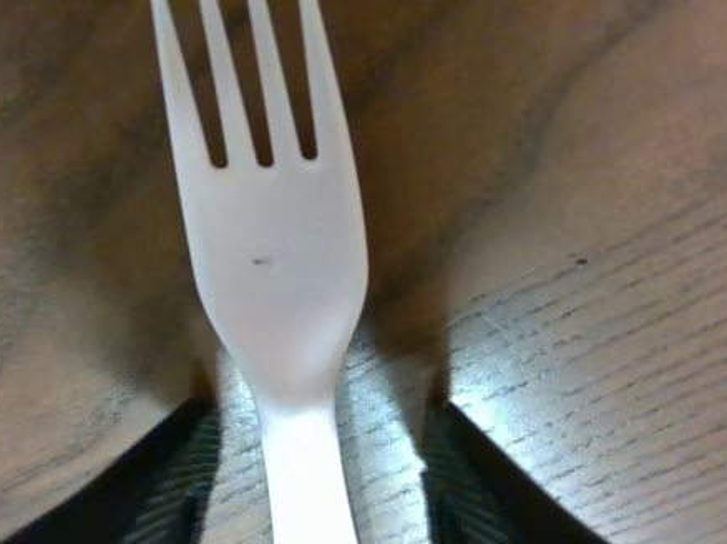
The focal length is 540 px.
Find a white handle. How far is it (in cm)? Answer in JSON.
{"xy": [301, 445], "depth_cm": 8.7}
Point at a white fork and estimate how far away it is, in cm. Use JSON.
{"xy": [276, 231], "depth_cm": 7.4}
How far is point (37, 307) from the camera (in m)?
0.087
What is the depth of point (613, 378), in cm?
9.1
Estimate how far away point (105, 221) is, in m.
0.081
